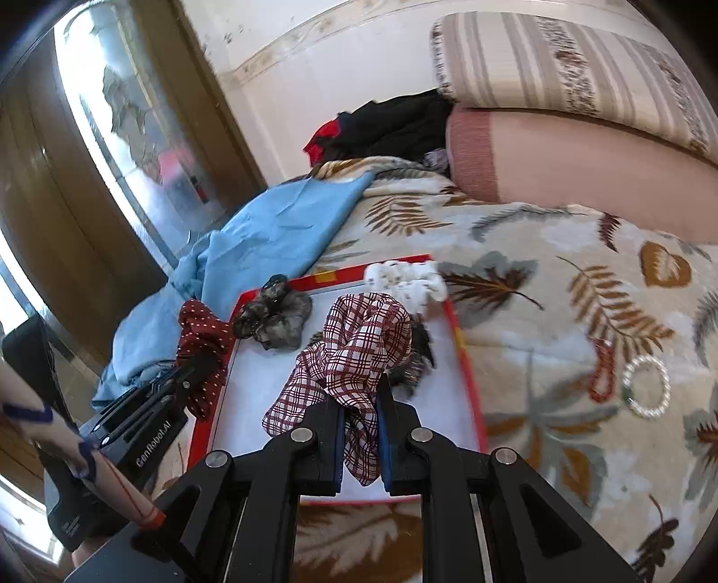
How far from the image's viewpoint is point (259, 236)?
1.826 ft

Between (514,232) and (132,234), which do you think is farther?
(132,234)

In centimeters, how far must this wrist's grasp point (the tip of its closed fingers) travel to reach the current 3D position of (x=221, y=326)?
12.2

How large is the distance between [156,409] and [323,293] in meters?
0.261

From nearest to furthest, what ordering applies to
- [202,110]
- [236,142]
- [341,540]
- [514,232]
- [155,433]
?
[155,433], [341,540], [514,232], [202,110], [236,142]

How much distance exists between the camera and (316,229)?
1.617 ft

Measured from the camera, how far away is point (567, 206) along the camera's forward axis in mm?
372

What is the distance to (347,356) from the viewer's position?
0.317ft

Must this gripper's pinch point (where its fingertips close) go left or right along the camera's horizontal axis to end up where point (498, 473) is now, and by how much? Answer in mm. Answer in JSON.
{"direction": "right", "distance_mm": 36}

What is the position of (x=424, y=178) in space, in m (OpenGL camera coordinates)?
(0.147, 0.276, -0.518)

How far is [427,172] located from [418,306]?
0.393m

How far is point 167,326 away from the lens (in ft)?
1.108

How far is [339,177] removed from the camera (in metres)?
0.617

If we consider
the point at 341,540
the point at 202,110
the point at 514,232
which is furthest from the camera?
the point at 202,110

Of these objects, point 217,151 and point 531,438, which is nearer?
point 531,438

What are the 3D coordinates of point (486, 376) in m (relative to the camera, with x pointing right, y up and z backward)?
(0.120, -0.060, -0.225)

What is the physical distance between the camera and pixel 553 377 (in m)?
0.197

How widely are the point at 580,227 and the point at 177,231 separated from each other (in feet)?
3.807

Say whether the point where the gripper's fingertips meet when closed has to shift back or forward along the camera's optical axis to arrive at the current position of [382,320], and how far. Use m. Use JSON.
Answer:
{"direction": "back", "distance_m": 0.025}

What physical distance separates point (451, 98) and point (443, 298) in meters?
0.412

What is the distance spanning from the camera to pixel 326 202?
0.539 meters

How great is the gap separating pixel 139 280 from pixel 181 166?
446 mm

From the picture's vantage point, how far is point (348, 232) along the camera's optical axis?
470 millimetres

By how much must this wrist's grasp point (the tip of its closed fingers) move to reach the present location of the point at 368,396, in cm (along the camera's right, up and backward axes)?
(0.4, 0.5, 3.3)

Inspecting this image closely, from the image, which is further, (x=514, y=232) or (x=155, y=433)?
(x=514, y=232)

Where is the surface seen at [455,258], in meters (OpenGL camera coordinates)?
(0.135, 0.069, -0.348)

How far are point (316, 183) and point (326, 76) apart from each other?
479 mm
